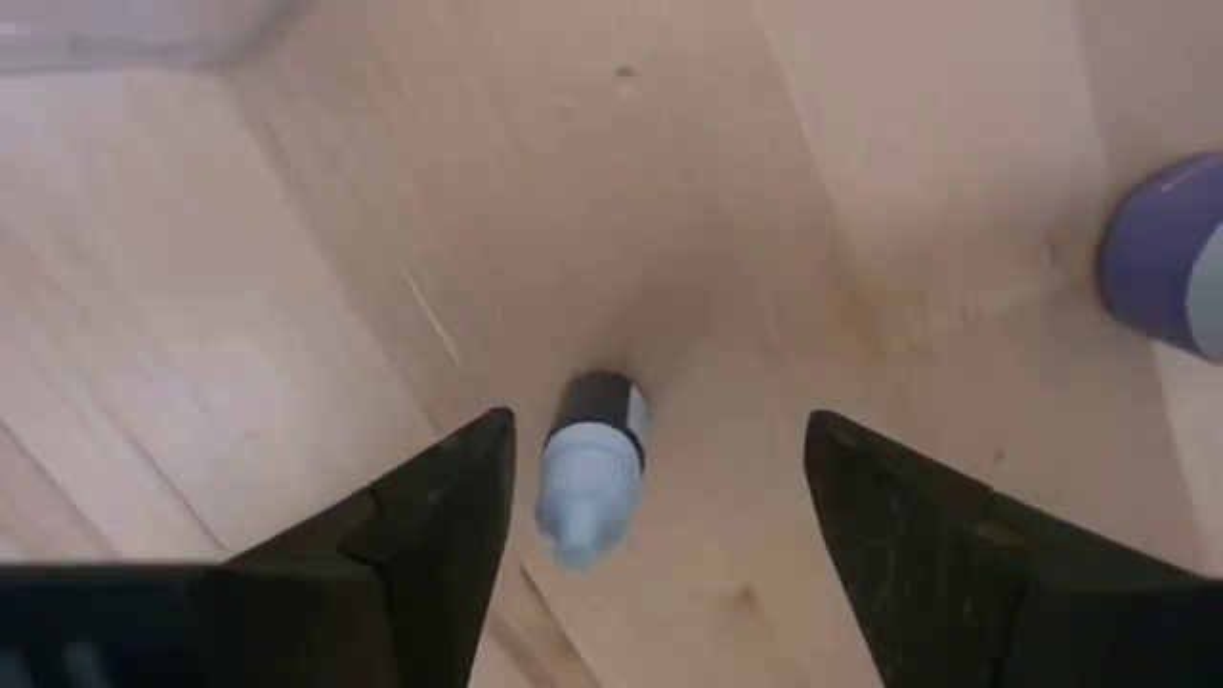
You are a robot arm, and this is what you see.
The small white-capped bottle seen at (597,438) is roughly 1.6 cm across.
